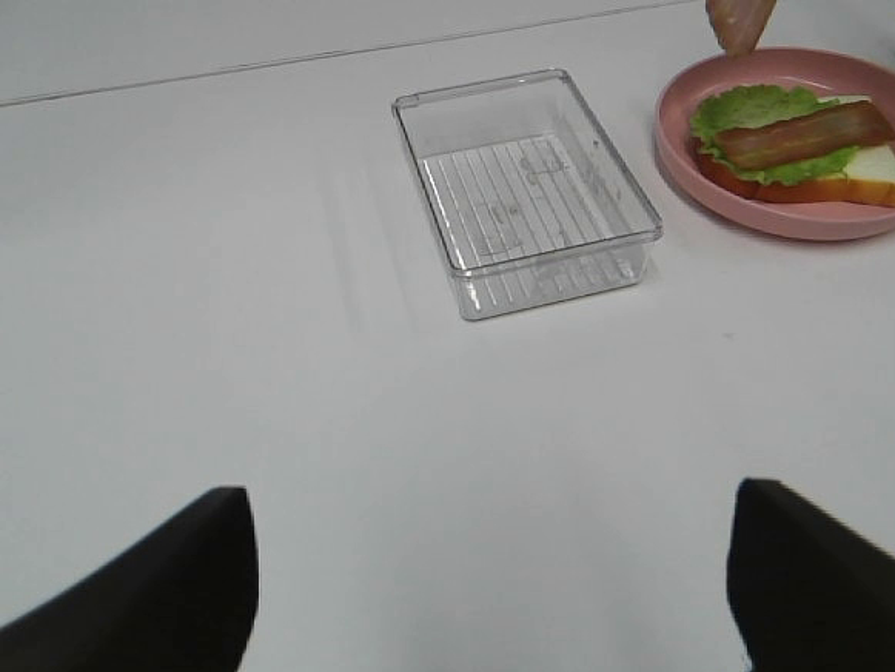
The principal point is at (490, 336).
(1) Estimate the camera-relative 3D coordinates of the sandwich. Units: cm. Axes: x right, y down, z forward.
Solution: 19.7, -13.1, 52.8
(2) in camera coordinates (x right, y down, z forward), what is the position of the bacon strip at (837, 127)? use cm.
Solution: 24.2, -14.6, 53.6
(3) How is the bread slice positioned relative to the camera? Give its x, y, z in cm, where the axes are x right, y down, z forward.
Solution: 25.6, -10.4, 51.6
